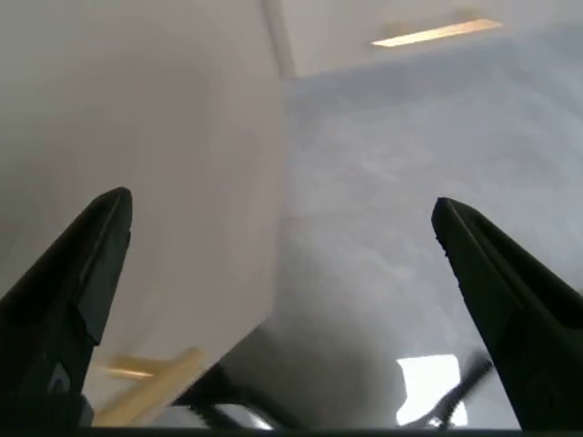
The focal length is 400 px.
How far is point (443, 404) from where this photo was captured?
0.72 m

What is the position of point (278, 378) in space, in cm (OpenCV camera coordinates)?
(-2.5, 29.8, 73.9)

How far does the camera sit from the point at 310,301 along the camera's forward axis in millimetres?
737

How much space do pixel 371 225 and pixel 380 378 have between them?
10.75 inches

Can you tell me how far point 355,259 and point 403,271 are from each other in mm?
85

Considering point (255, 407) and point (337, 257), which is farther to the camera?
point (337, 257)

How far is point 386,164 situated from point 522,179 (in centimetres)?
21.8

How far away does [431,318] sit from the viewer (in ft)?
2.34

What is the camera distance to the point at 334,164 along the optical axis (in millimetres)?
723

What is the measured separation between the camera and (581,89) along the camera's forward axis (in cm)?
68.0

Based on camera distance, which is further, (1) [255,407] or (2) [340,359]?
(2) [340,359]

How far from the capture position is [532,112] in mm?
686

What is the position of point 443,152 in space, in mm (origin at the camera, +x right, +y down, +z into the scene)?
(258, -113, 700)

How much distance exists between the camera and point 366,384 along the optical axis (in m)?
0.72

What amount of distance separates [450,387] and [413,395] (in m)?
0.06

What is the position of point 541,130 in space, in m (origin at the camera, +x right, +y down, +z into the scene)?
(0.407, -0.145, 0.683)

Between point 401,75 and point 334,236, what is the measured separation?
0.30 m

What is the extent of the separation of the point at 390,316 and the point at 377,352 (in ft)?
0.23

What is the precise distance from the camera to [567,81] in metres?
0.68

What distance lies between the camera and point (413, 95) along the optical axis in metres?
0.71
